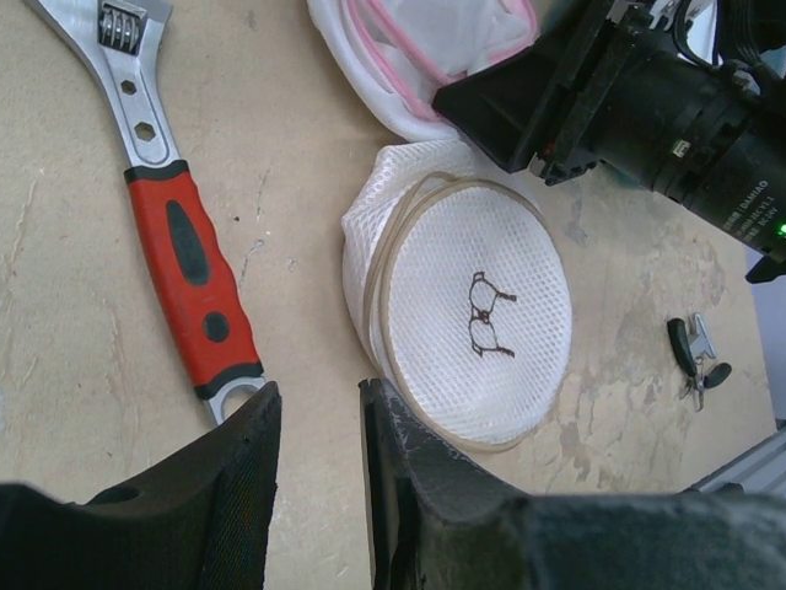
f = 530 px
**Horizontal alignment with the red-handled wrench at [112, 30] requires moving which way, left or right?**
left

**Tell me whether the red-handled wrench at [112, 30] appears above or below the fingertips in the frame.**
above

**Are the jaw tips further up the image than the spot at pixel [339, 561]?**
yes

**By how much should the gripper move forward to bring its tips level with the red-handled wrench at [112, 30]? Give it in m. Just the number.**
0.166

